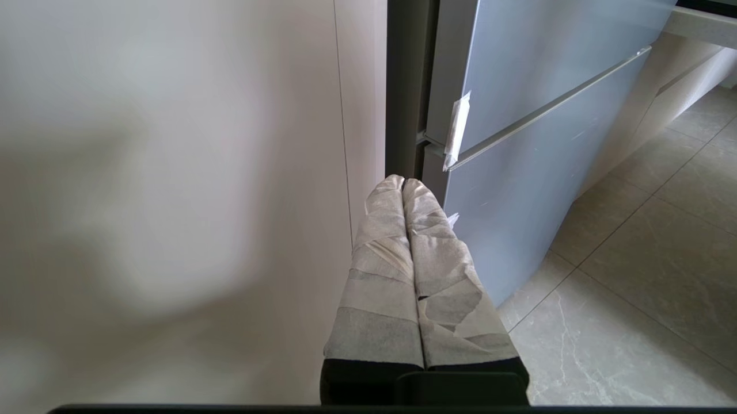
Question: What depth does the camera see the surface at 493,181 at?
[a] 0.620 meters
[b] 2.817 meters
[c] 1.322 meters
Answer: a

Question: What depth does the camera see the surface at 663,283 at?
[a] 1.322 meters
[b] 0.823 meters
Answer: a

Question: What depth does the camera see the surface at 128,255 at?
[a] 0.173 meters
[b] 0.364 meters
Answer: b

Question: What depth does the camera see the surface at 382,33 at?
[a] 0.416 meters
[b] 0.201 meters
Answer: a

